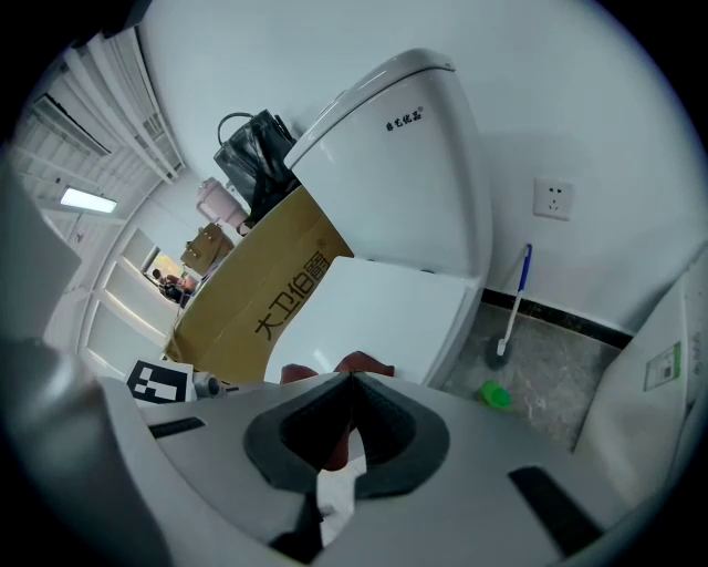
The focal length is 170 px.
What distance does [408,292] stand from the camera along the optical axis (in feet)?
0.906

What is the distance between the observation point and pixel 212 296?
0.371 m

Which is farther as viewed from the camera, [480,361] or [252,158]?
[480,361]

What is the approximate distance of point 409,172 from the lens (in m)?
0.182

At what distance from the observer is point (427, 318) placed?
0.772 feet

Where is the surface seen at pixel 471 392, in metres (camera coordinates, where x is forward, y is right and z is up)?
(0.432, 0.383, -0.343)

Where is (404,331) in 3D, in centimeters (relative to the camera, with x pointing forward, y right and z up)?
(24.8, 7.5, -6.7)

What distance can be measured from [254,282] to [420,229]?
1.468 ft

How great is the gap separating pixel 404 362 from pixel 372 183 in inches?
10.76

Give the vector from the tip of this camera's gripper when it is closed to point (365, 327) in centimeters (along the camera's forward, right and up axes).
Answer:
(19.0, 2.5, -1.7)

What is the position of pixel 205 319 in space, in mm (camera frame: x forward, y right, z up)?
(367, -415, -86)

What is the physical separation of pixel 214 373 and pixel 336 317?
1.520 feet

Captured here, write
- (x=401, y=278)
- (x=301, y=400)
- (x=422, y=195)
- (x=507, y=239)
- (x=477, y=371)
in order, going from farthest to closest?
(x=477, y=371)
(x=507, y=239)
(x=401, y=278)
(x=422, y=195)
(x=301, y=400)

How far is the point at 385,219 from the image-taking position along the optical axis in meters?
0.286

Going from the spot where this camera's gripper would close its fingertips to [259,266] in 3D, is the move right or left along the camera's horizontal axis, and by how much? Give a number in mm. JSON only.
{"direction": "left", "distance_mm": 268}

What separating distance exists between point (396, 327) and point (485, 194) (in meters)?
0.251

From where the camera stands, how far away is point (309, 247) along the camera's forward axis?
1.713ft

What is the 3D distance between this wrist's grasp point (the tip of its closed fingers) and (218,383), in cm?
14.4

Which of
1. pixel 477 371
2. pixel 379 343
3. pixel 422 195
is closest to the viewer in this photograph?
pixel 422 195

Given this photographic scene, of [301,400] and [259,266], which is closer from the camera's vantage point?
[301,400]

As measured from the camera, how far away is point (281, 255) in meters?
0.473

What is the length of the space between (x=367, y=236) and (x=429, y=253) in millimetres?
149

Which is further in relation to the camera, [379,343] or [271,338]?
[271,338]

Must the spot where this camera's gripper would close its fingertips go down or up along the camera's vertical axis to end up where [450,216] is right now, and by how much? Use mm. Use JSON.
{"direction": "up", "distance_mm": 150}

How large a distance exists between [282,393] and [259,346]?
518 mm

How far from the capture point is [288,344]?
393mm

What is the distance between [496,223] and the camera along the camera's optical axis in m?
0.325
